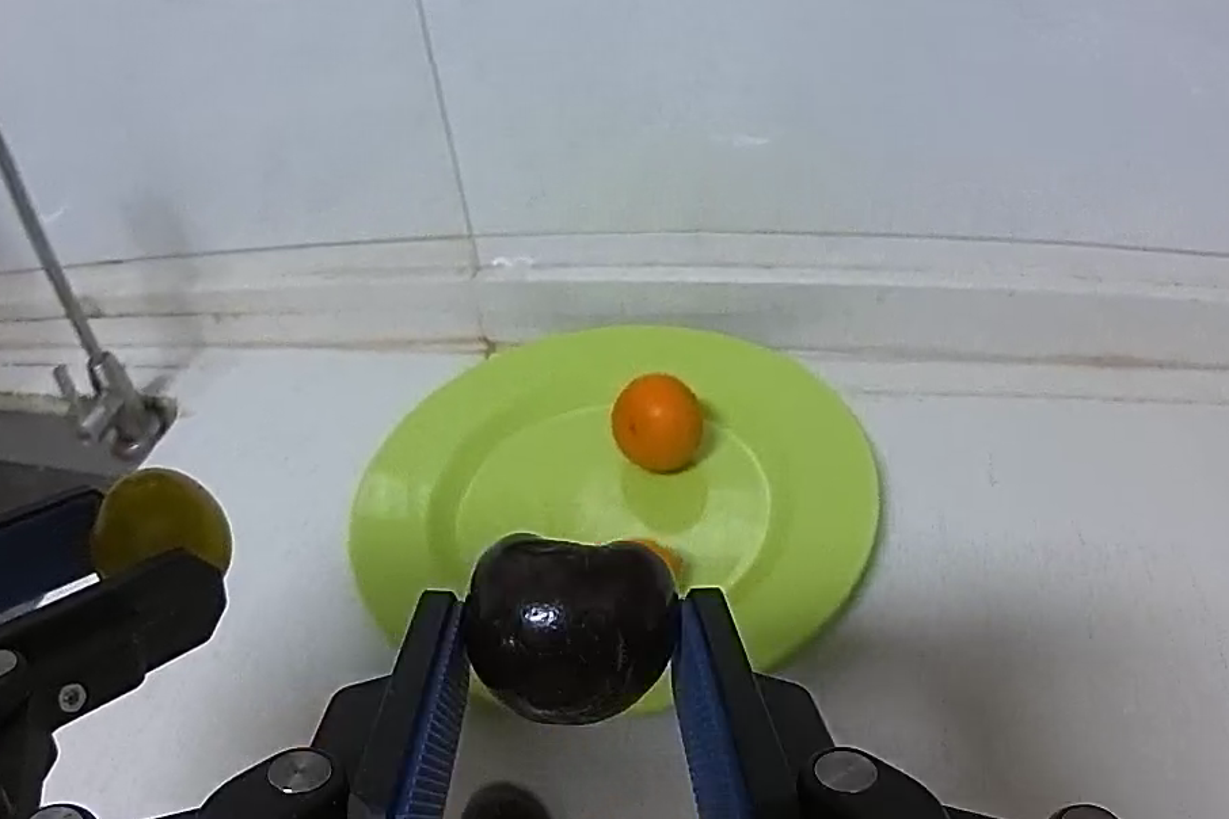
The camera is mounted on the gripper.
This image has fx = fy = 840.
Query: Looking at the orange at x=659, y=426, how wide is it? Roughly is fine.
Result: 4cm.
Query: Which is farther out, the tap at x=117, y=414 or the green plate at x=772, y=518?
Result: The tap.
